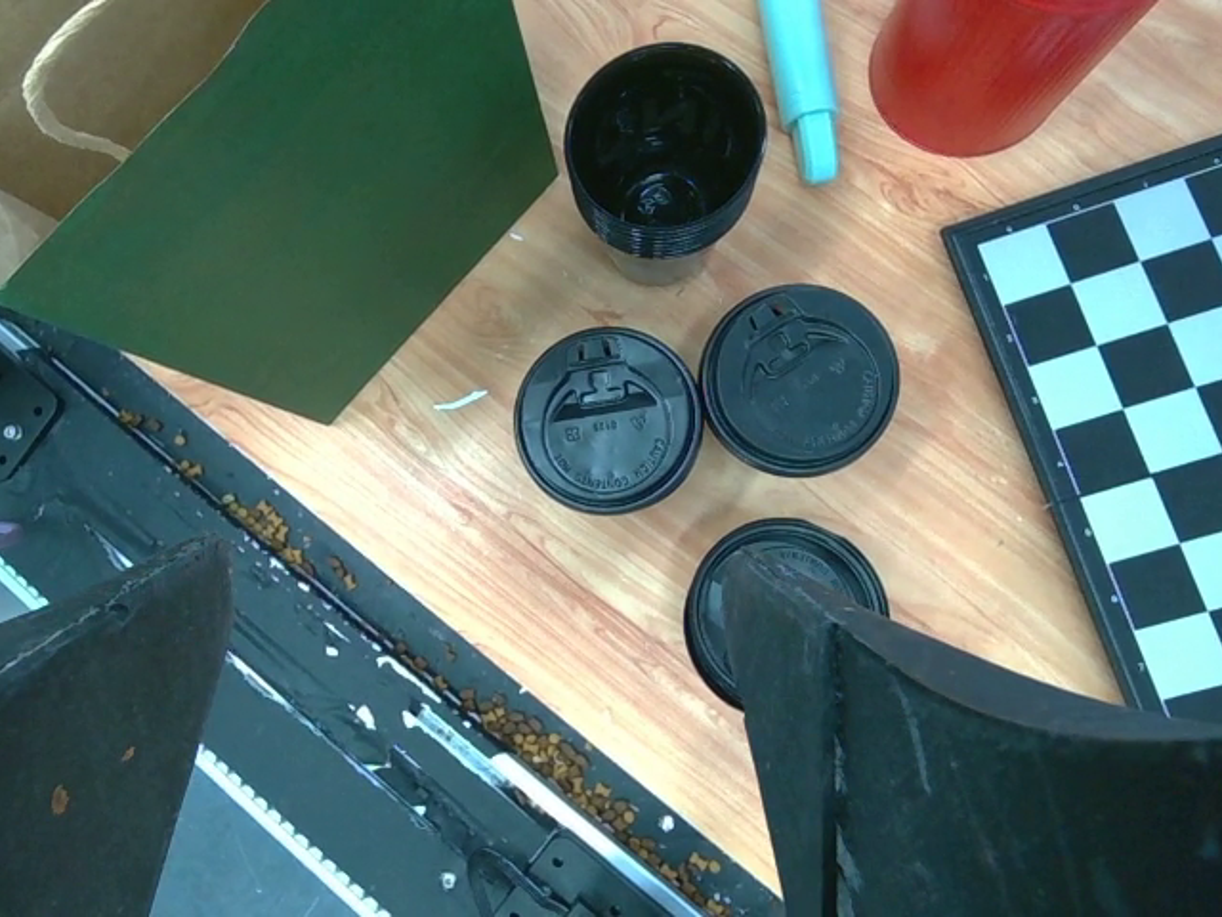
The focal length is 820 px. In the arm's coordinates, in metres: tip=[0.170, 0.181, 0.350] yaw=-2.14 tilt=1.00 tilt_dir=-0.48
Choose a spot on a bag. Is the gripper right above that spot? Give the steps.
Bag: pixel (231, 176)
Where the gripper would land: (584, 553)
Error right in the image ≈ -0.106 m
Error up in the image ≈ 0.130 m
Image right, in the arm's axes = (cos(yaw), sin(yaw)) = (cos(-2.14), sin(-2.14)) = (-0.539, -0.842)
Image up, in the arm's axes = (-sin(yaw), cos(yaw)) = (0.842, -0.539)
Move = error right × image right + error up × image up = -0.106 × (-0.539, -0.842) + 0.130 × (0.842, -0.539) = (0.167, 0.019) m
Goal = tip + move = (0.170, 0.181) + (0.167, 0.019) = (0.337, 0.200) m
Distance to move = √(0.167² + 0.019²) = 0.168 m
Lined up (within 0.02 m)? 0.168 ≥ 0.02, so no
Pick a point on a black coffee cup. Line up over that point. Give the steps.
Black coffee cup: pixel (665, 123)
Where the gripper would land: (584, 553)
Error right in the image ≈ 0.050 m
Error up in the image ≈ 0.216 m
Image right, in the arm's axes = (cos(yaw), sin(yaw)) = (cos(-2.14), sin(-2.14)) = (-0.539, -0.842)
Image up, in the arm's axes = (-sin(yaw), cos(yaw)) = (0.842, -0.539)
Move = error right × image right + error up × image up = 0.050 × (-0.539, -0.842) + 0.216 × (0.842, -0.539) = (0.155, -0.159) m
Goal = tip + move = (0.170, 0.181) + (0.155, -0.159) = (0.325, 0.022) m
Distance to move = √(0.155² + (-0.159)²) = 0.222 m
Already lined up (within 0.02 m)? 0.222 ≥ 0.02, so no
